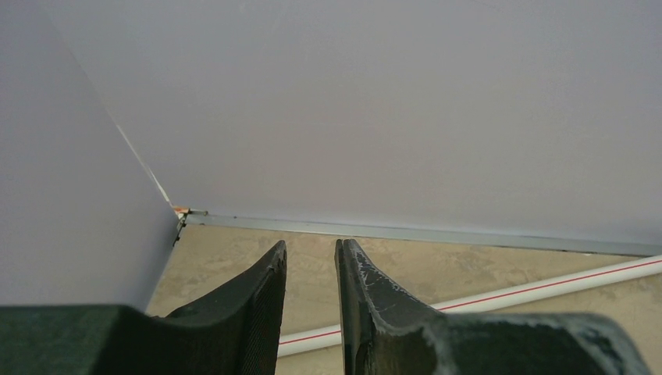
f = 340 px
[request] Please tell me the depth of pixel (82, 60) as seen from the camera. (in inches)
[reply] 15.6
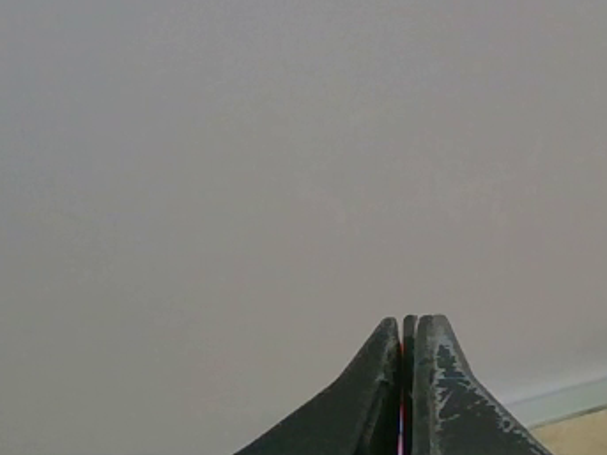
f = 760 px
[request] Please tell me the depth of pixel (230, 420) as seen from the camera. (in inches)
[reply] 21.6
